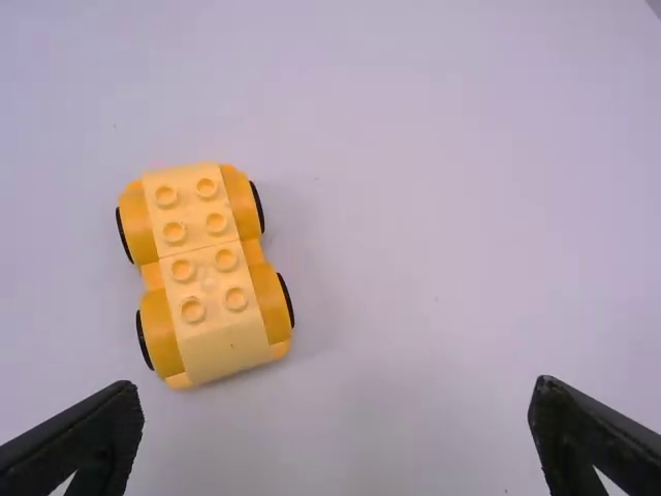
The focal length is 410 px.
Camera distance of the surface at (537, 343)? Approximately 8.4 inches.
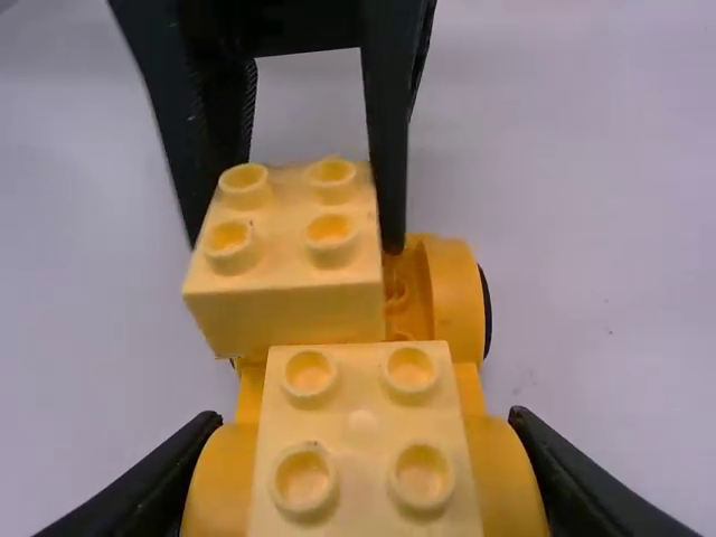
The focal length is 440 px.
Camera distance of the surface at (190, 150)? Approximately 3.3 inches.
